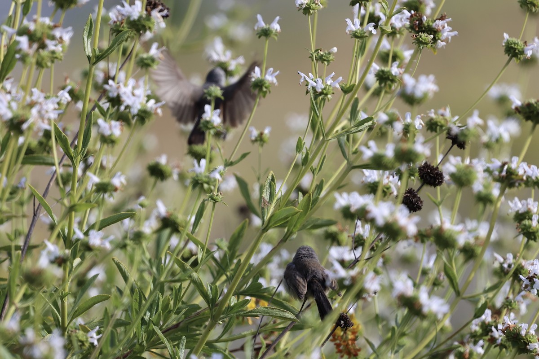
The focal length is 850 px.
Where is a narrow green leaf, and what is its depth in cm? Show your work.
Pixel: (270, 313)
Edge pixels: (236, 314), (295, 316)
Size in the image = sqrt((295 - 236)^2 + (316 - 314)^2) = 59 px
Physical size ≈ 7.0 cm
Distance = focal length * physical size / size in the image = 850 * 7.0 / 59 = 100.8 cm
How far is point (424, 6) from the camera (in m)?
1.12
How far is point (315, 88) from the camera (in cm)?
105.2
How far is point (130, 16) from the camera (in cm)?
110.1
